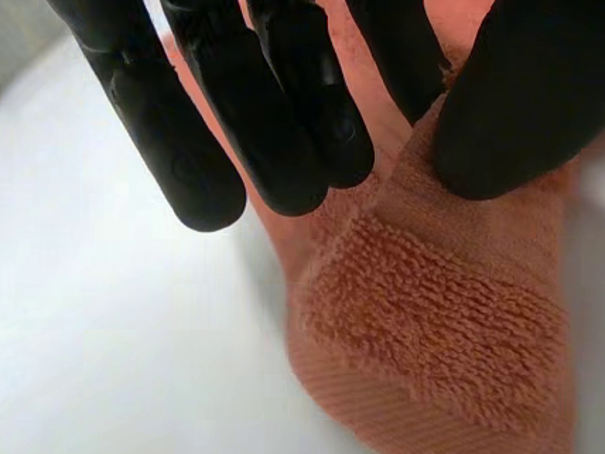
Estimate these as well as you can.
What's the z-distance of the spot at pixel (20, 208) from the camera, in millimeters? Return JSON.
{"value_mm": 385}
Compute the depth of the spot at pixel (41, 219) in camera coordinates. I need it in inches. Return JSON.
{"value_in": 13.7}
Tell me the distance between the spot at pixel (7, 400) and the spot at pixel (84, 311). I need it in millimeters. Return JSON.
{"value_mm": 47}
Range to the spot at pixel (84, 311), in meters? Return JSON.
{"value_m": 0.252}
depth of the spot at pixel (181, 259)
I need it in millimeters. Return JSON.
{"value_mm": 228}
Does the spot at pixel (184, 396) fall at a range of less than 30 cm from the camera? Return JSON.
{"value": true}
